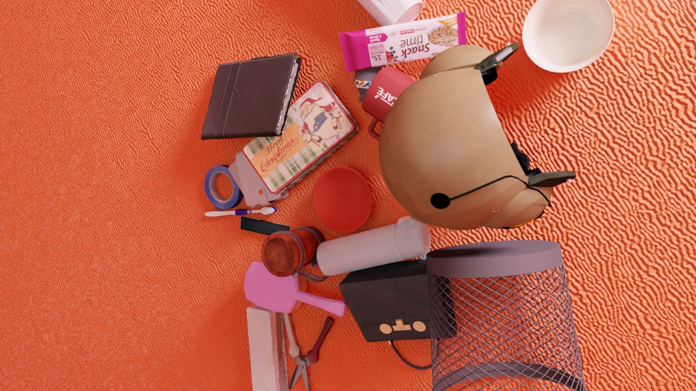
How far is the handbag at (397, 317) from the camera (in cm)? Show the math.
Edge pixels: (367, 268), (429, 368)
True span parallel to the image plane ≈ 20.8 cm
Apparent span = √((429 - 367)² + (368 - 268)²) = 118 px
Focal length ≈ 500 px
Distance from the camera = focal length × true span / apparent span = 500 × 20.8 / 118 = 88.1 cm
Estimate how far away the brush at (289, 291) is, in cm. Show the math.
Edge pixels: (244, 276), (342, 315)
True span parallel to the image plane ≈ 20.5 cm
Apparent span = √((342 - 244)² + (315 - 276)²) = 105 px
Distance from the camera = focal length × true span / apparent span = 500 × 20.5 / 105 = 97.6 cm
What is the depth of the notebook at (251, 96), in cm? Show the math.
Edge pixels: (201, 138), (300, 58)
True span parallel to the image plane ≈ 24.0 cm
Apparent span = √((300 - 201)² + (138 - 58)²) = 127 px
Distance from the camera = focal length × true span / apparent span = 500 × 24.0 / 127 = 94.5 cm
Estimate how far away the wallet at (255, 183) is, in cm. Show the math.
Edge pixels: (236, 153), (285, 197)
True span parallel to the image plane ≈ 13.1 cm
Apparent span = √((285 - 236)² + (197 - 153)²) = 66 px
Distance from the camera = focal length × true span / apparent span = 500 × 13.1 / 66 = 99.2 cm
